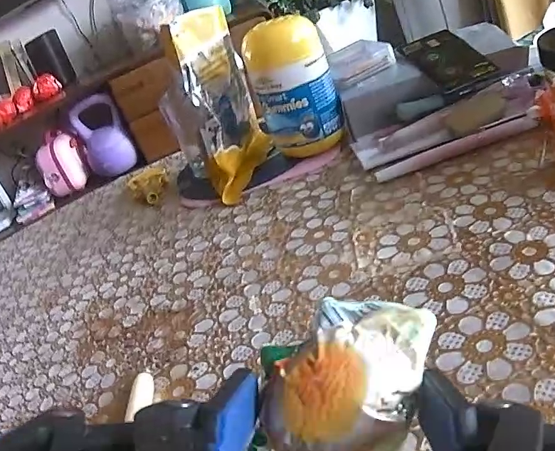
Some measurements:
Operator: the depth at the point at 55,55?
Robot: That's 165.7 cm.
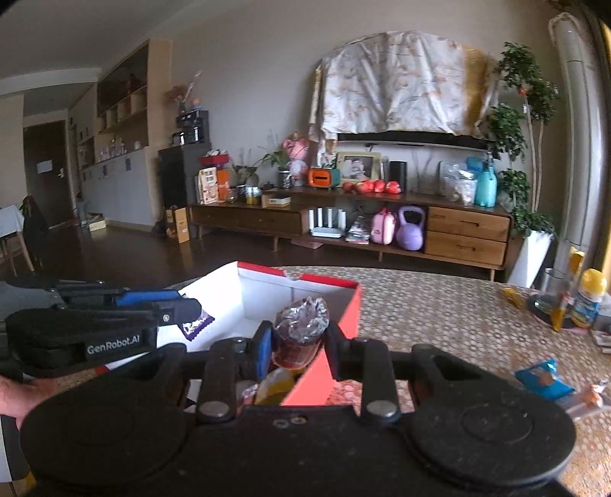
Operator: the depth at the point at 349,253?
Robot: That's 202.3 cm.
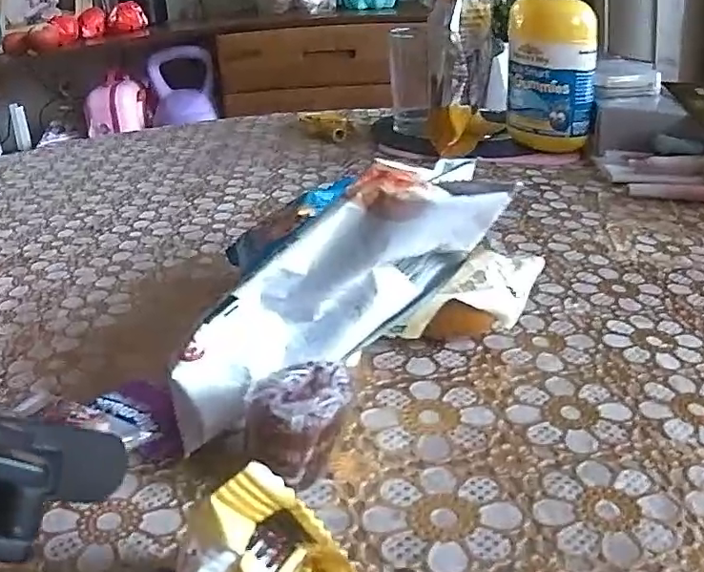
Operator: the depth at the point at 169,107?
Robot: That's 163.4 cm.
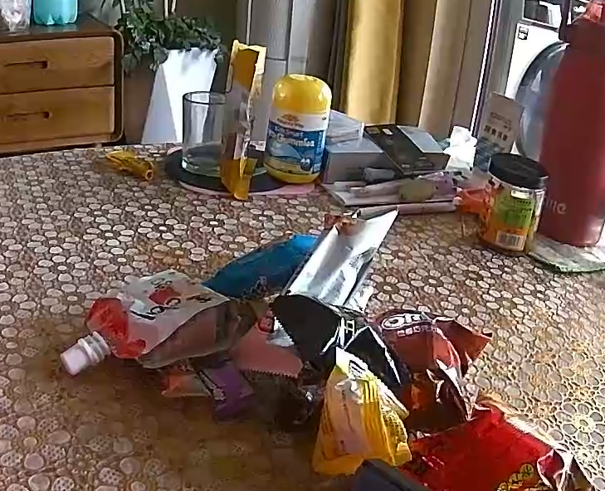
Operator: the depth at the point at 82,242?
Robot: That's 49.3 cm.
